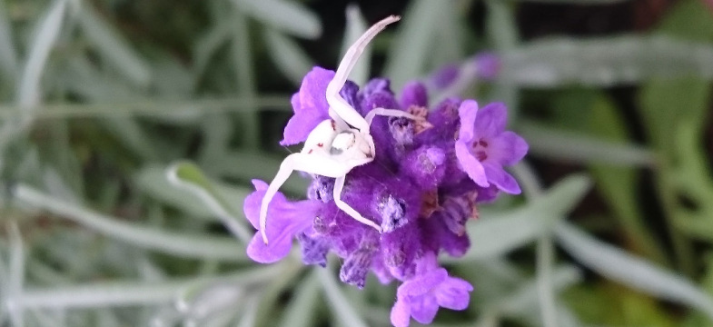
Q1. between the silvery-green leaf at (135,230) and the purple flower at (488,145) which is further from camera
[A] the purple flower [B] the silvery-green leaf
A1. B

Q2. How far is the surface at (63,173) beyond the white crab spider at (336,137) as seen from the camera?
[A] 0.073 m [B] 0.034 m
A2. A

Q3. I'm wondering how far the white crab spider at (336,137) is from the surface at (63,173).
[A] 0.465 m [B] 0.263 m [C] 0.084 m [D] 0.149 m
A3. C

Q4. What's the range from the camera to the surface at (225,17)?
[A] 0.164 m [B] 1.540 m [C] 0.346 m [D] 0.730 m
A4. A

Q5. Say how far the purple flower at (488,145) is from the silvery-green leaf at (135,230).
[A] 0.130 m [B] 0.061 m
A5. B

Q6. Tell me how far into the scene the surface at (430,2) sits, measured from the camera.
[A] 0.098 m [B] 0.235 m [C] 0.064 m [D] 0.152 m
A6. D

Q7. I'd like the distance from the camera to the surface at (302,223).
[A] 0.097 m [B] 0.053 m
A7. A

